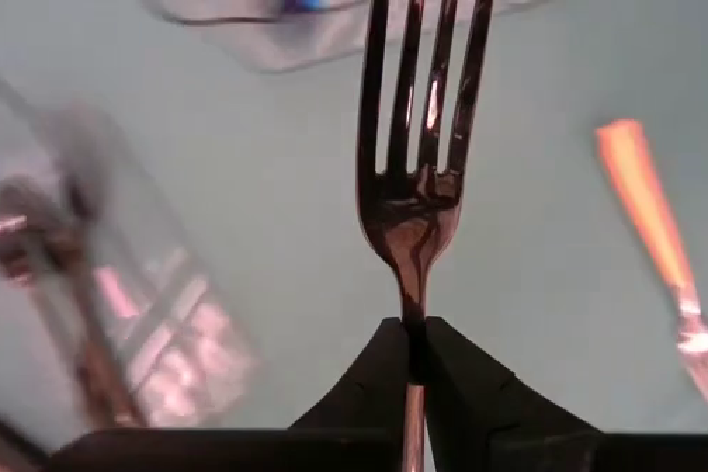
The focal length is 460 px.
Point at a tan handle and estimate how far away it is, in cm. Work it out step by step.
Location: (621, 138)
Edge pixels: (615, 122), (672, 287)
Size in the image = sqrt((672 - 615)^2 + (287 - 122)^2) = 175 px
True size ≈ 10.8 cm
Depth = focal length * true size / size in the image = 460 * 10.8 / 175 = 28.4 cm
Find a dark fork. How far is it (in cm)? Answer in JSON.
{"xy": [409, 202], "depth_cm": 10.4}
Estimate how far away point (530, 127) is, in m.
0.286
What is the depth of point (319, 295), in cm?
30.2
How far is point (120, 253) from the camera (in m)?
0.302
